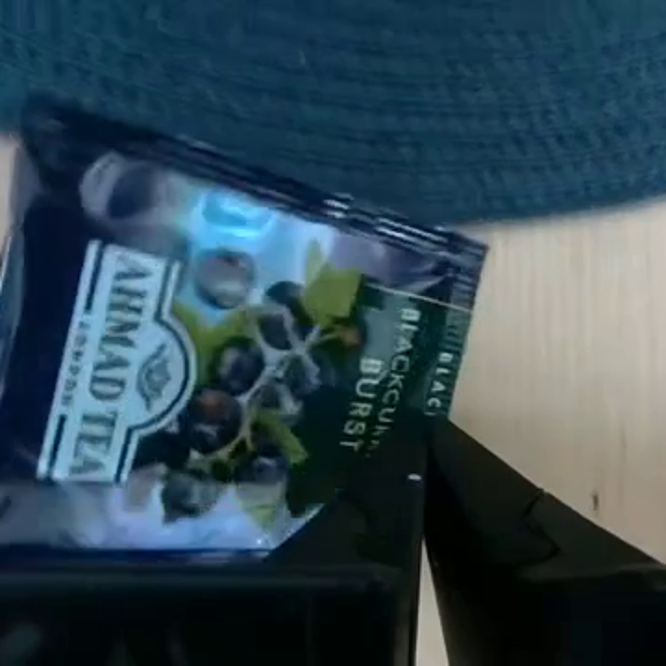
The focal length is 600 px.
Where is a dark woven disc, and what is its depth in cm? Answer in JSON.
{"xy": [468, 110], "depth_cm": 11.1}
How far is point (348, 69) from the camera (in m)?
0.108
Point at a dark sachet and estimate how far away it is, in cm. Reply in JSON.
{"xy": [230, 313], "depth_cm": 8.9}
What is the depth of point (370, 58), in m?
0.109
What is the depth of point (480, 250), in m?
0.107
